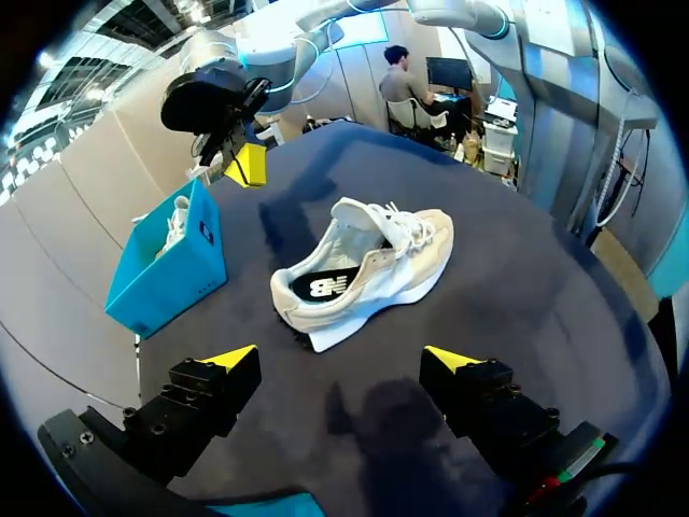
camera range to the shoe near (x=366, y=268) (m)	0.239
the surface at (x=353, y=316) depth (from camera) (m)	0.279
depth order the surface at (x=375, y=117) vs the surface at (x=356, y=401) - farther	surface at (x=375, y=117)
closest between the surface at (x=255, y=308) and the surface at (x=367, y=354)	surface at (x=367, y=354)
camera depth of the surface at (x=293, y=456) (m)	0.210
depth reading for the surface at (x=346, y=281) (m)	0.293
